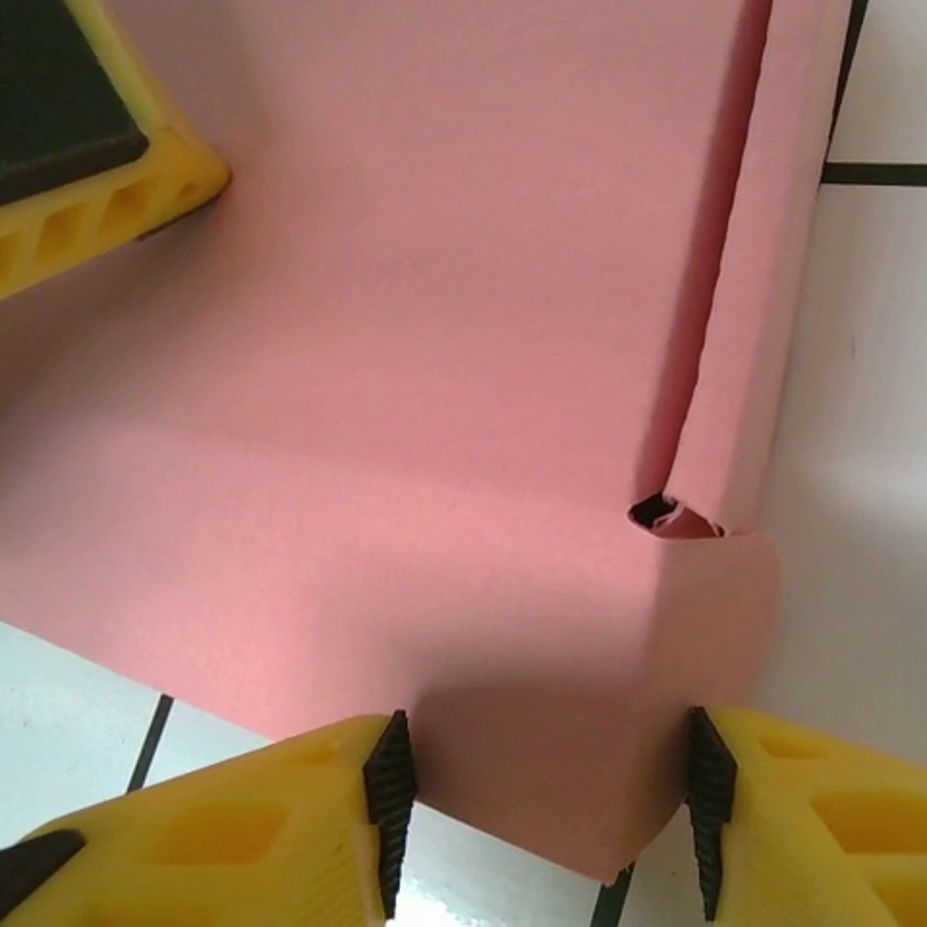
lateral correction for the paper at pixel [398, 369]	left
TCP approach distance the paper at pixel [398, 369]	1 in
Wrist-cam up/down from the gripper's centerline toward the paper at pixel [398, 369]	up
